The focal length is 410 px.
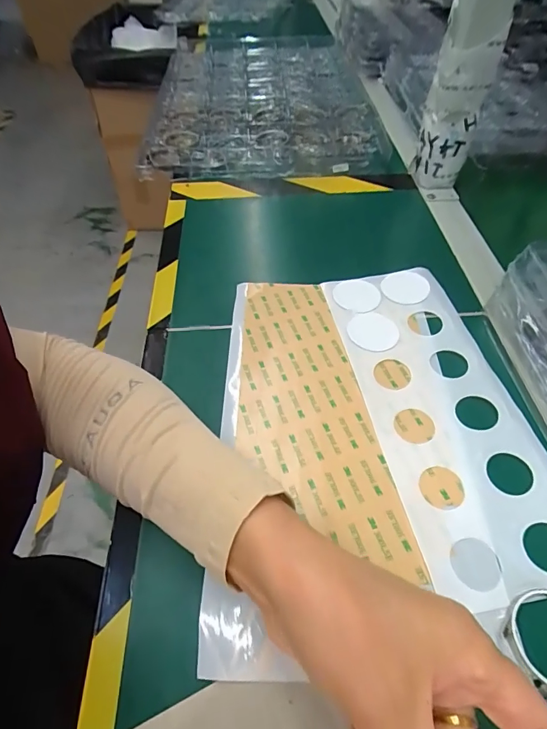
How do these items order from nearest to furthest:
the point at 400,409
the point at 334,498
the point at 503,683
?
1. the point at 503,683
2. the point at 334,498
3. the point at 400,409

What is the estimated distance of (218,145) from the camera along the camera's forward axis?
1.776 ft

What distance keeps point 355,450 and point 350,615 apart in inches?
5.54

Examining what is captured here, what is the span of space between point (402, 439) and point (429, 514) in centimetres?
5.3

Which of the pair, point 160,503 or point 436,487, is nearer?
point 160,503

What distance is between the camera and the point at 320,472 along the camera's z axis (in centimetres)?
27.6

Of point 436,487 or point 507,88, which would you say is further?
point 507,88

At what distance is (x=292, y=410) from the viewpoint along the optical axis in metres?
0.306

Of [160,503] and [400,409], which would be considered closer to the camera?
[160,503]

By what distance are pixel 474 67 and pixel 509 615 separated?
47.1 centimetres

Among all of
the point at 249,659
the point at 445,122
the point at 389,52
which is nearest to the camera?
the point at 249,659

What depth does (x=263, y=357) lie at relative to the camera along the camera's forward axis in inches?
13.26

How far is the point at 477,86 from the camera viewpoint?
422mm

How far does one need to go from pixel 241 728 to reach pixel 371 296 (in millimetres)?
321

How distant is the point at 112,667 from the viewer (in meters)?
0.212

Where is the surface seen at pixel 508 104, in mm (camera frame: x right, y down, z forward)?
(337, -373, 589)

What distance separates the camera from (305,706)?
0.653 feet

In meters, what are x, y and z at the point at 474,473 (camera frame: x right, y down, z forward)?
(0.134, 0.072, 0.274)

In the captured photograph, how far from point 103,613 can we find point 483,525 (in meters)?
0.227

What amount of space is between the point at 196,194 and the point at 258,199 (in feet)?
0.263

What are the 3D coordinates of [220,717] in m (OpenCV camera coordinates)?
(-0.026, 0.171, 0.199)

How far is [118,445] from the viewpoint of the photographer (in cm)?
23.0

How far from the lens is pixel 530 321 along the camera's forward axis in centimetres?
31.0
